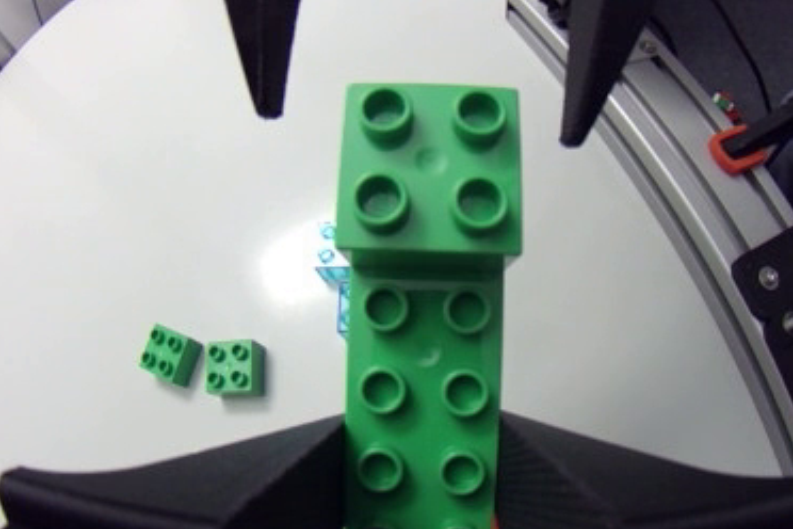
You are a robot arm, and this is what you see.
For a 8 centimetres opening, is the square green brick at 431,171 narrow enough?
Answer:
Yes.
From the long green duplo brick at 421,427, how far is the square green brick at 431,171 in cm? A rough figure will do.
Answer:
Approximately 5 centimetres.
At what distance from the camera does the long green duplo brick at 421,427 appear in cm? A rough figure will do.
Answer:
Approximately 9 centimetres.
